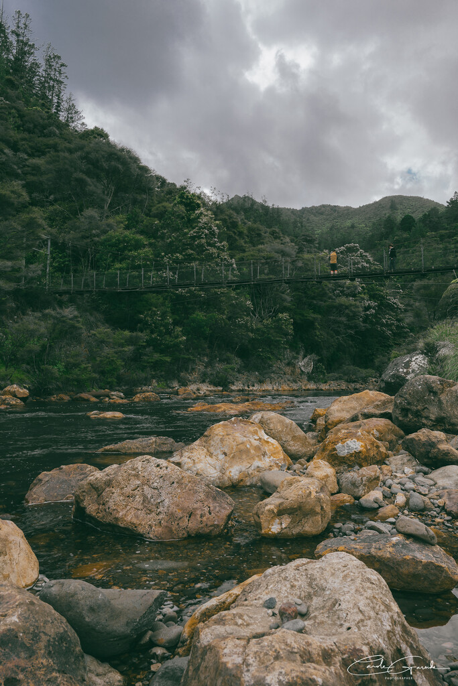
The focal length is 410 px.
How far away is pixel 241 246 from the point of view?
41.6 m

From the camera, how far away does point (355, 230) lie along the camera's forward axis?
7688 cm

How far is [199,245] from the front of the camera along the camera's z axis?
31.1 m

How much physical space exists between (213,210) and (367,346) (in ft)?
72.7

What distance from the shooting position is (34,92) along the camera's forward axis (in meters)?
53.1

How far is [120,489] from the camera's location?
4.70 m

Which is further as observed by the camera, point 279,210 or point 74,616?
point 279,210

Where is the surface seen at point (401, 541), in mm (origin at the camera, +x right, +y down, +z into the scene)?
(1561, 1801, 3676)

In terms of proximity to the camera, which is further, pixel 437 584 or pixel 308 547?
pixel 308 547

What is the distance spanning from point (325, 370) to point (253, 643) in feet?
122

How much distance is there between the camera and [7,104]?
4262cm

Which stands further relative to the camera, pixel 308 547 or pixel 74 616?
pixel 308 547

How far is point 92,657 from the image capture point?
2416 millimetres

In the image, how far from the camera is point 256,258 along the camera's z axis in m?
36.8

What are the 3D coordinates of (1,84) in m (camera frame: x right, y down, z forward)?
(-25.54, -29.03, 45.47)

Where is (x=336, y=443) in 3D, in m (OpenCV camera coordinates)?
(1.80, 1.69, 6.79)

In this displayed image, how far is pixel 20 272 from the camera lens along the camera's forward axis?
23.5 meters

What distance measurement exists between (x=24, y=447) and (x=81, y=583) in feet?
24.0

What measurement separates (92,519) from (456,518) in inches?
169

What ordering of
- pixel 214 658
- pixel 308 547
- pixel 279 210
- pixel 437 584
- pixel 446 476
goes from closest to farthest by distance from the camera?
pixel 214 658, pixel 437 584, pixel 308 547, pixel 446 476, pixel 279 210

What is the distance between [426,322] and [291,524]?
3462 cm

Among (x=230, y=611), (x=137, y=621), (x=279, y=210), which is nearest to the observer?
(x=230, y=611)

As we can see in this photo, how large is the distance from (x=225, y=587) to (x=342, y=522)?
6.49 feet
